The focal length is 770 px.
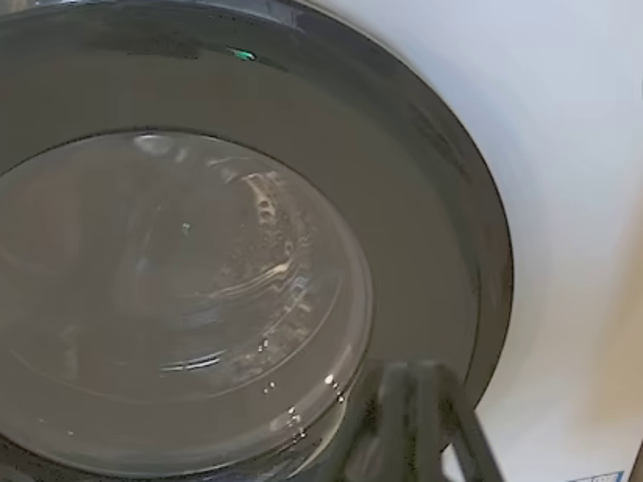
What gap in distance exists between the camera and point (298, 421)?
2.074 feet

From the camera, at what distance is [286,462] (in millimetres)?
636

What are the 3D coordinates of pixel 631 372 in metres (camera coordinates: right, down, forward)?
(0.282, 0.120, 0.679)

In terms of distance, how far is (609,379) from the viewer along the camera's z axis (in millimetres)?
679

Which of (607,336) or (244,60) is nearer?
(244,60)

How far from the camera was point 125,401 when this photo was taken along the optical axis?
1.996ft

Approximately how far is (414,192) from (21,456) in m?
0.354

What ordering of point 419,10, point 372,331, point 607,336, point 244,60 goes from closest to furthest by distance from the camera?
1. point 244,60
2. point 419,10
3. point 372,331
4. point 607,336

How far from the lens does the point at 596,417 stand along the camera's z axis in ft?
2.297

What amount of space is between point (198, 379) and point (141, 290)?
0.094 meters

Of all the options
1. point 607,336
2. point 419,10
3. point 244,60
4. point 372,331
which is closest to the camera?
point 244,60

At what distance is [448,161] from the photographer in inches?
19.31

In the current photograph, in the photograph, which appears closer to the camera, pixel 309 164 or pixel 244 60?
pixel 244 60

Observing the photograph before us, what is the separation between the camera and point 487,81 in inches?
20.09

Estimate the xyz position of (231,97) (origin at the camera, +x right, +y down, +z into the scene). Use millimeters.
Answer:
(-52, -83, 459)

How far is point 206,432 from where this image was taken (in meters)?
0.635

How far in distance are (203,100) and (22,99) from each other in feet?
0.317

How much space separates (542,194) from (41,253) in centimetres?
35.1

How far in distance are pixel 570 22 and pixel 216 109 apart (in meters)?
0.239

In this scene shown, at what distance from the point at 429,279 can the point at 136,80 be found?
9.31 inches

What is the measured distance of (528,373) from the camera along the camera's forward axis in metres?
0.652

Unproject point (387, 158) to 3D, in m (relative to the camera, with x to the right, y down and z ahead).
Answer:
(0.042, -0.052, 0.489)

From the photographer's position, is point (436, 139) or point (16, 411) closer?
point (436, 139)
